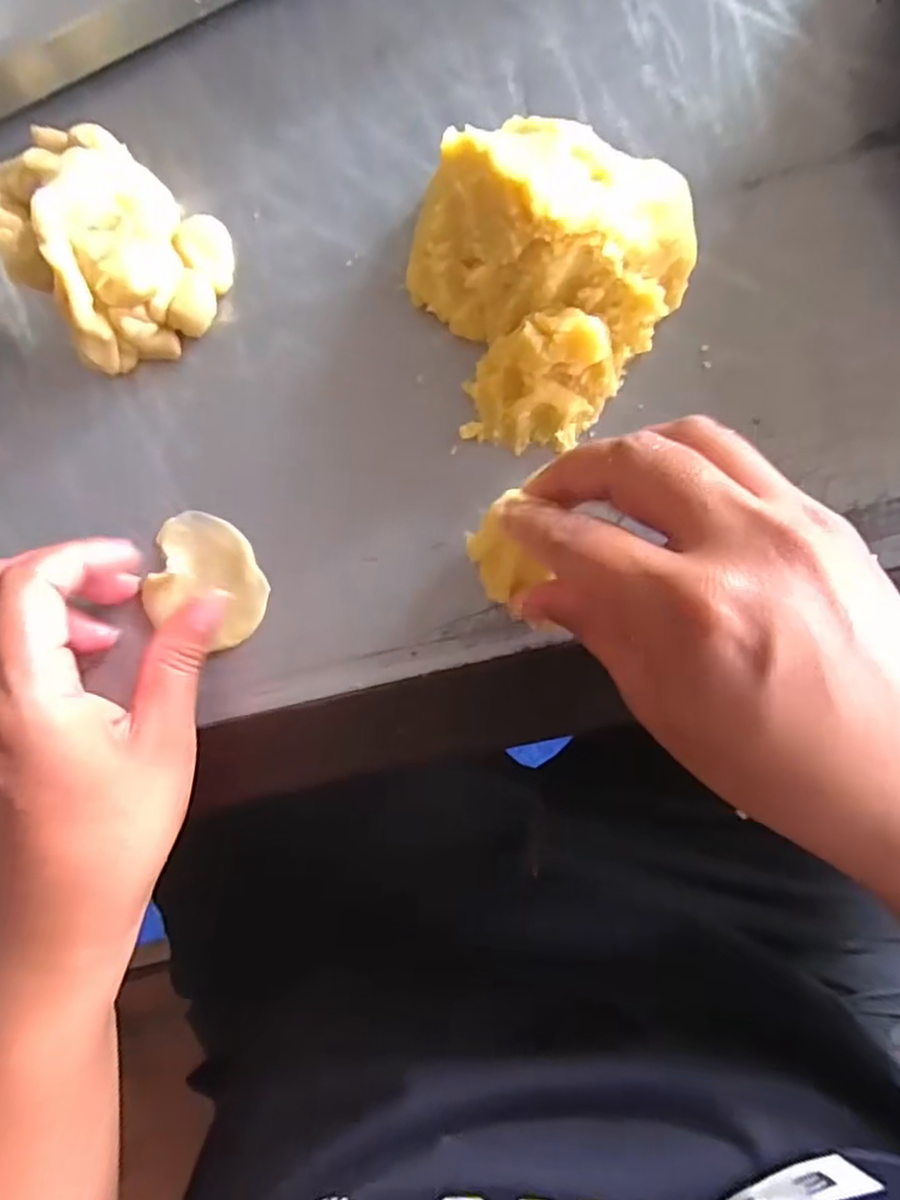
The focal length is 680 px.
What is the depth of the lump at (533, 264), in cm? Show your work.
Edges: (550, 118), (552, 450)
Physical size: about 12.0 cm
Size in the image = sqrt((552 - 550)^2 + (450 - 118)^2) = 332 px
Depth = focal length * physical size / size in the image = 680 * 12.0 / 332 = 24.6 cm
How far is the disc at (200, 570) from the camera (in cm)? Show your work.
Edges: (210, 514), (211, 652)
Physical size: about 5.8 cm
Size in the image = sqrt((211 - 210)^2 + (652 - 514)^2) = 138 px
Depth = focal length * physical size / size in the image = 680 * 5.8 / 138 = 28.6 cm
